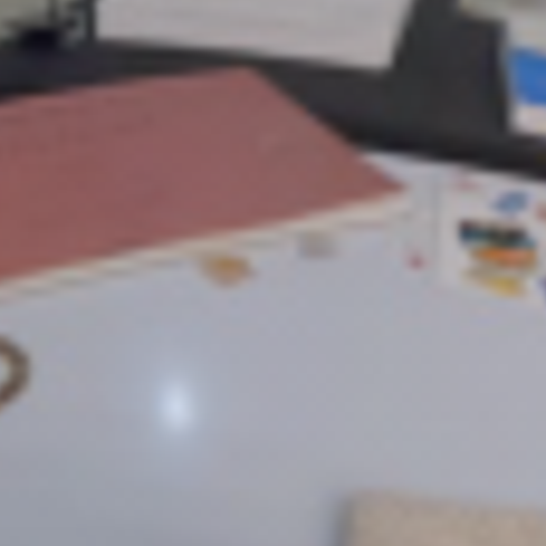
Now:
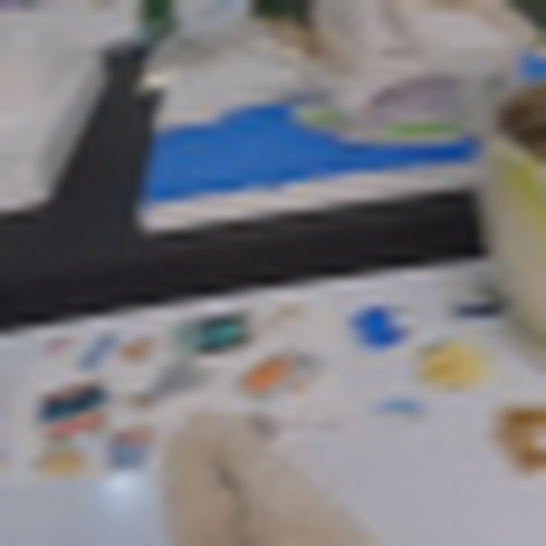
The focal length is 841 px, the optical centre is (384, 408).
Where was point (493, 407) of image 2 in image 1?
out of view
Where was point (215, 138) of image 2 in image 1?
out of view
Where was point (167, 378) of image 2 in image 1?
out of view
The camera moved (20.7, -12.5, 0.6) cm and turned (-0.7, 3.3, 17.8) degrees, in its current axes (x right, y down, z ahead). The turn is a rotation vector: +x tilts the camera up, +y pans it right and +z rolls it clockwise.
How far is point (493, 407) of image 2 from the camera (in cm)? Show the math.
Same point in image 1: out of view, so can't triangulate
Estimated depth: about 50.3 cm
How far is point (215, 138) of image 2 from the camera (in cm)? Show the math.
Same point in image 1: out of view, so can't triangulate
Estimated depth: about 83.4 cm
